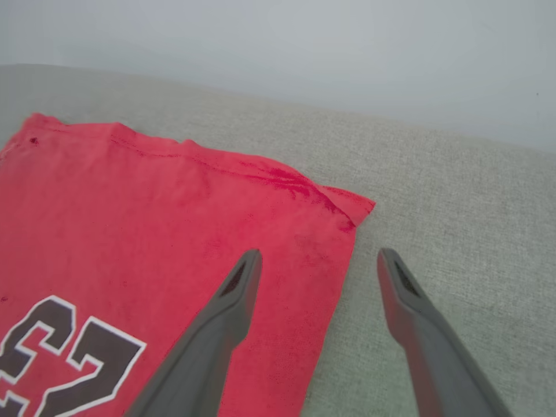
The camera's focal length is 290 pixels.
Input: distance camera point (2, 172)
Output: 0.30m
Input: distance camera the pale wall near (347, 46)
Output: 0.34m
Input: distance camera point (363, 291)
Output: 0.19m
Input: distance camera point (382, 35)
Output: 0.31m
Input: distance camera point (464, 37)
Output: 0.28m
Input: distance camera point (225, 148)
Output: 0.28m
